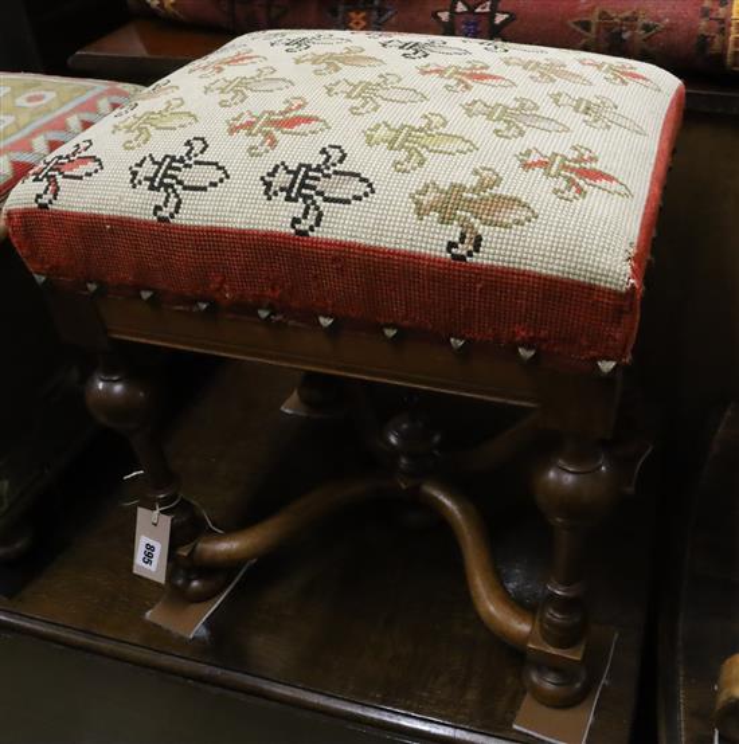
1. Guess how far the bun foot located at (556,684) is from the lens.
96.8 cm
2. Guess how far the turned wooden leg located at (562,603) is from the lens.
92.7 cm
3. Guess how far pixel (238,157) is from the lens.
84.0 cm
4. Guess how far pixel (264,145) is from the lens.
84.4 cm
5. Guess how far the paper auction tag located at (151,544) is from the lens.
103.7 cm
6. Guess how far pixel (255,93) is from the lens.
91.1 cm
